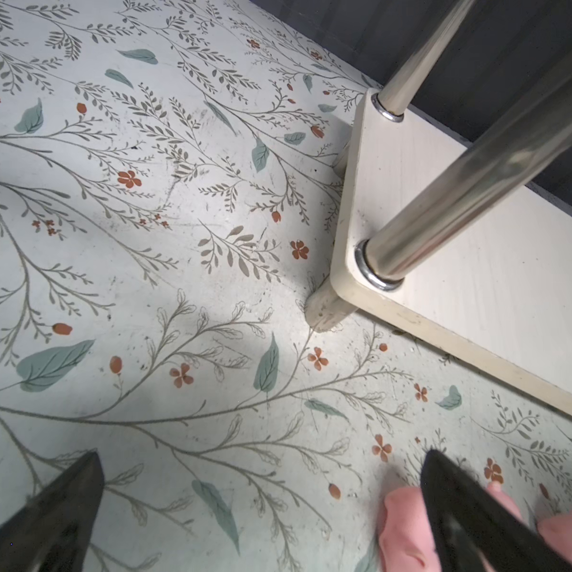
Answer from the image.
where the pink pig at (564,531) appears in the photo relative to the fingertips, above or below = Below.
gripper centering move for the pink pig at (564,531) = Right by 19.0 centimetres, down by 13.0 centimetres.
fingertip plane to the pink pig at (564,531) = 5.1 centimetres.
